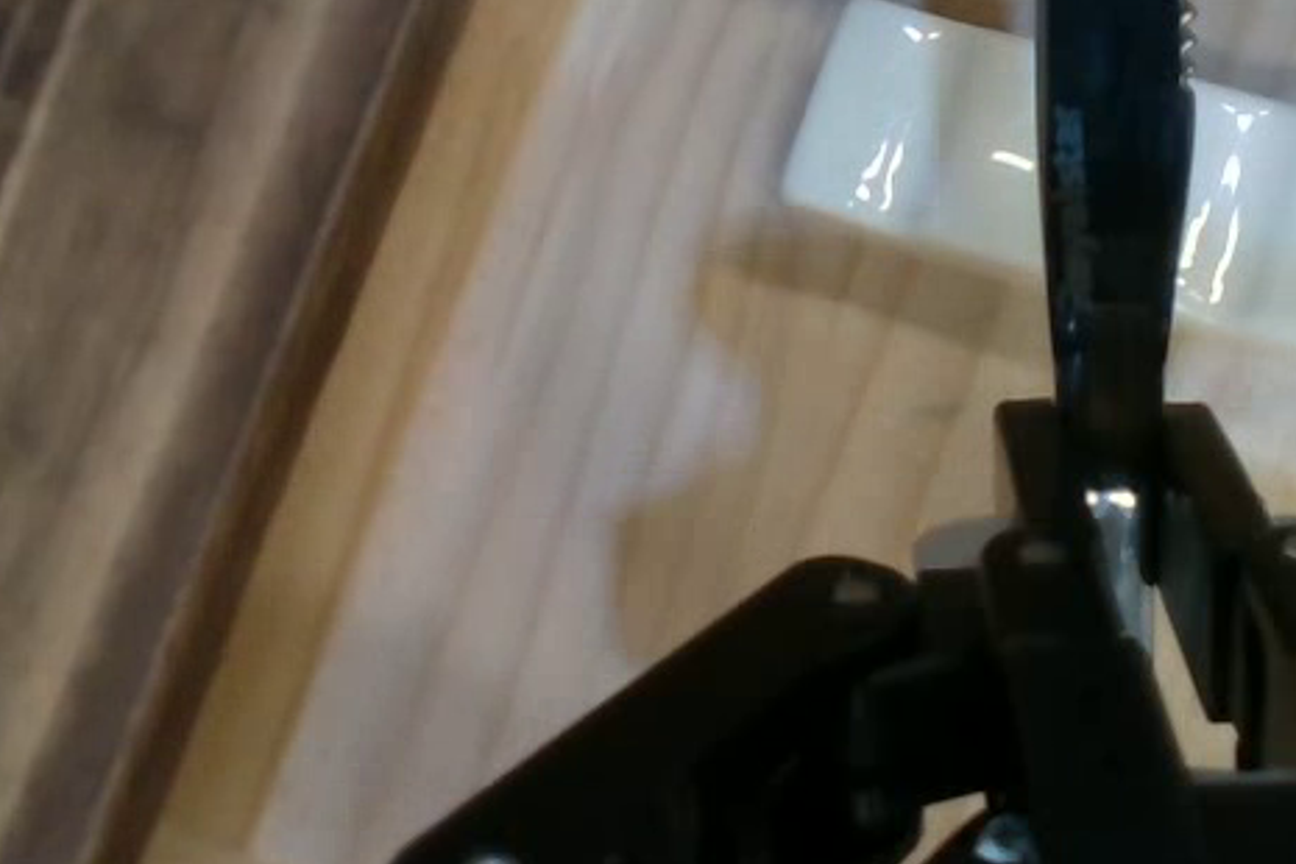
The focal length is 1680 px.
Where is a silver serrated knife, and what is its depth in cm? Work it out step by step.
Location: (1113, 45)
Edge pixels: (1037, 46), (1187, 41)
Size in the image = √((1187 − 1037)² + (46 − 41)²) = 150 px
Real size ≈ 1.3 cm
Distance from the camera = focal length × real size ÷ size in the image = 1680 × 1.3 ÷ 150 = 14.6 cm
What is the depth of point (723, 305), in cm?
33.3
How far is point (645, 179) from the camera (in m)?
0.34
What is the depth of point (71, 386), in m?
0.24
